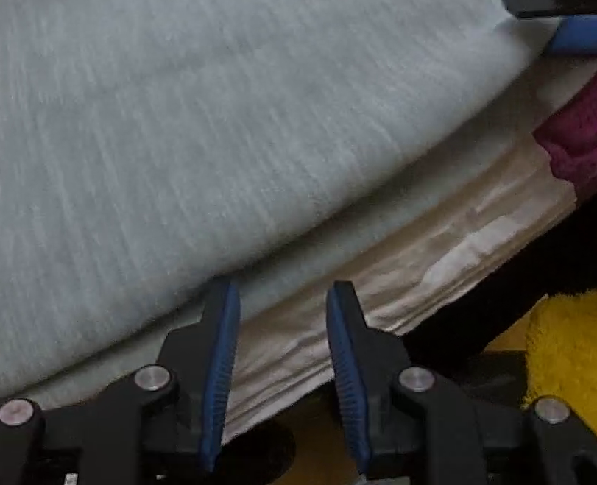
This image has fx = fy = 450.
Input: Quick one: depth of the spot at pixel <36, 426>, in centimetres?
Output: around 6.5 centimetres
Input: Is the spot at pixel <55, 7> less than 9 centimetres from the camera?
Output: nope
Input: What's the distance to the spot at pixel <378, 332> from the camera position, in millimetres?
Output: around 98 millimetres
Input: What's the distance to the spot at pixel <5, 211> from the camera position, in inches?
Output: around 4.7 inches
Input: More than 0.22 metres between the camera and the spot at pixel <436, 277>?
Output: nope
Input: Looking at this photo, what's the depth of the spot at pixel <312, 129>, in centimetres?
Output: around 14.0 centimetres
